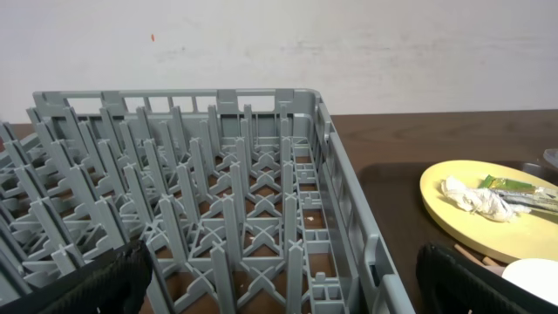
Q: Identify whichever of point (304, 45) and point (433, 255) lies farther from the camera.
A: Point (304, 45)
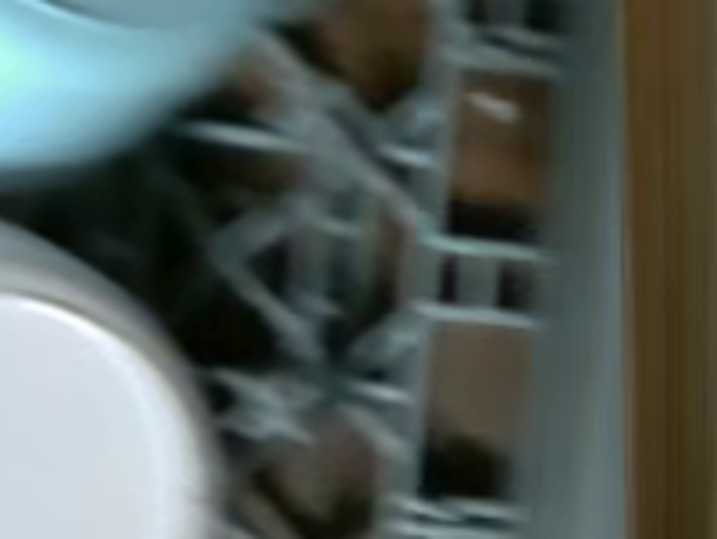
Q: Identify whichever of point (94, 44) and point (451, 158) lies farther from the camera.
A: Point (451, 158)
